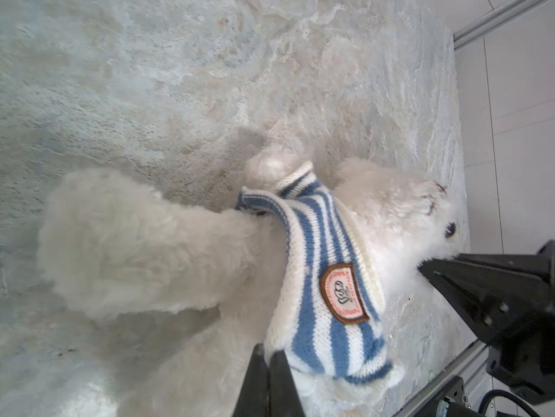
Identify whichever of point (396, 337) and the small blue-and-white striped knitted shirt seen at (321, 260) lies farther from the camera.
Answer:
point (396, 337)
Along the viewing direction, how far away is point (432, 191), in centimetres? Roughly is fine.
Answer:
20 centimetres
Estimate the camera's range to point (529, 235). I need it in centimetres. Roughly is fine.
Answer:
56 centimetres
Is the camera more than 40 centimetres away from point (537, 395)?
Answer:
no
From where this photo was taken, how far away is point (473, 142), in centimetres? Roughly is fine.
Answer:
65 centimetres
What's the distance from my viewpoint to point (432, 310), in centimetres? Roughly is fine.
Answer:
43 centimetres
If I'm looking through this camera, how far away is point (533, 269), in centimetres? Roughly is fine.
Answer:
17 centimetres
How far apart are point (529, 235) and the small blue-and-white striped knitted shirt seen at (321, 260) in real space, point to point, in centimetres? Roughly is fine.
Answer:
71 centimetres
